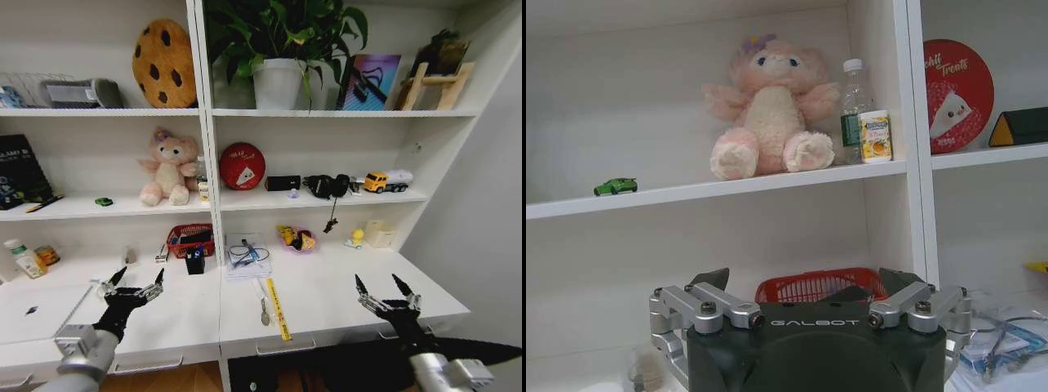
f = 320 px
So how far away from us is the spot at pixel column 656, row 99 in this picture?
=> 664 mm.
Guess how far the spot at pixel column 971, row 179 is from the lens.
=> 716 mm.
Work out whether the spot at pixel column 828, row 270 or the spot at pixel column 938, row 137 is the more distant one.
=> The spot at pixel column 828, row 270.
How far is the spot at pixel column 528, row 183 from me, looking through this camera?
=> 670 mm.
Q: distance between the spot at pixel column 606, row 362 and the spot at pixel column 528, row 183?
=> 409 mm.
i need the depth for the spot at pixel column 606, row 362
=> 663 mm.
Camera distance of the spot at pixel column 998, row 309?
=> 635 mm.
